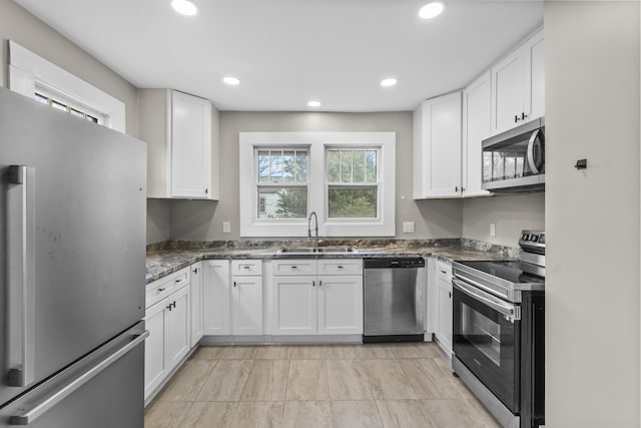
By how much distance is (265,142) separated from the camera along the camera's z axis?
141 inches

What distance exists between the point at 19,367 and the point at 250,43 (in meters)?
2.08

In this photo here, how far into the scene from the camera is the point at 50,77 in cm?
195

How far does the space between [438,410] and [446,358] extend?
30.8 inches

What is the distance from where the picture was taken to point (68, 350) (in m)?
1.02

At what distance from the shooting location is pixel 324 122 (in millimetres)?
3613

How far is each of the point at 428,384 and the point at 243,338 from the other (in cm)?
171

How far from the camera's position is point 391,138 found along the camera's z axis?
11.9ft

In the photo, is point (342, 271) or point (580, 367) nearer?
point (580, 367)

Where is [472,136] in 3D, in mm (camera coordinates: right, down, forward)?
(1369, -696, 2838)

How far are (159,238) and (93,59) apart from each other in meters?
1.72

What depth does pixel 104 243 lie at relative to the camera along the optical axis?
1195mm

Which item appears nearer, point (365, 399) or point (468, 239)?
point (365, 399)

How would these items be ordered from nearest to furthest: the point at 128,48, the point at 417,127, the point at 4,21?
the point at 4,21 < the point at 128,48 < the point at 417,127

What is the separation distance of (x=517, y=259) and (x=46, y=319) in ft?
9.60

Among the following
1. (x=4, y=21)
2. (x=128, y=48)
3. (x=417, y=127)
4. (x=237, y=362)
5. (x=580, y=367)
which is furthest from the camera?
(x=417, y=127)

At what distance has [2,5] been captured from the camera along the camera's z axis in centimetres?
168

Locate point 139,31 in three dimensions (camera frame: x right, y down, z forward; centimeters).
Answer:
(-117, -118, 203)

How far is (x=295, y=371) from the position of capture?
8.41 ft

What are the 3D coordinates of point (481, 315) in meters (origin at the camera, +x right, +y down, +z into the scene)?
(1.06, 0.67, 2.08)

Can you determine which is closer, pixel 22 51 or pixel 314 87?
pixel 22 51

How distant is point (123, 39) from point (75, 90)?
49 centimetres

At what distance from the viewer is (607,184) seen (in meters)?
1.20
